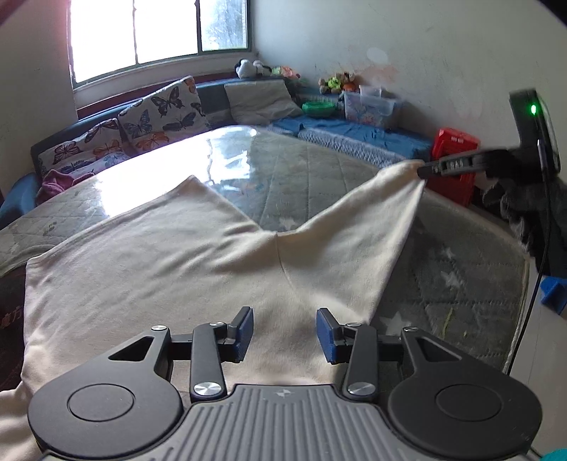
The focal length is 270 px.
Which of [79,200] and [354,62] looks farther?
[354,62]

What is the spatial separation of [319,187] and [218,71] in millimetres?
2733

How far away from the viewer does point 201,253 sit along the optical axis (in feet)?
0.79

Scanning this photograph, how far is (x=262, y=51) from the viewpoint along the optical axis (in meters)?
2.42

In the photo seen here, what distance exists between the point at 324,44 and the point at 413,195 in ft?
8.04

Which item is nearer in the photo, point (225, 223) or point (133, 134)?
point (225, 223)

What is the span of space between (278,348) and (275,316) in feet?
0.08

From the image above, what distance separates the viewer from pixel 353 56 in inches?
69.43

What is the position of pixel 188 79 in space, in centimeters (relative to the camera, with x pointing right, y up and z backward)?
(-70.4, 124.2, -153.2)

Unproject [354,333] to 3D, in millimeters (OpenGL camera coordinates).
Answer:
(27, -33, -97)

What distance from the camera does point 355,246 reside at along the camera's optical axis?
9.58 inches

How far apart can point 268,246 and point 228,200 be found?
13.2 cm

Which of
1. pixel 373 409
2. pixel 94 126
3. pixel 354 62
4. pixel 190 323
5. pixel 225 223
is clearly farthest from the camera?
pixel 354 62

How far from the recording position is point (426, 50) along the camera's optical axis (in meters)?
1.30

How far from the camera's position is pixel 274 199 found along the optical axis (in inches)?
12.82

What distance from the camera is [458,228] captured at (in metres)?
0.28

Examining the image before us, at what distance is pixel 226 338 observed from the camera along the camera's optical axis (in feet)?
0.32

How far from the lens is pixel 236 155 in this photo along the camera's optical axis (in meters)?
0.46

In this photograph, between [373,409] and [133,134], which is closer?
[373,409]

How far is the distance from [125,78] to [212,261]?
2.61 meters

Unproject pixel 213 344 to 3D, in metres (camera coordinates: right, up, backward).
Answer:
(-0.024, -0.032, -0.084)

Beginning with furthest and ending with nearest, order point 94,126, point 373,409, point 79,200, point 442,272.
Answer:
point 94,126 > point 79,200 > point 442,272 > point 373,409

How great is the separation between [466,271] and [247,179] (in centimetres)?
31.1
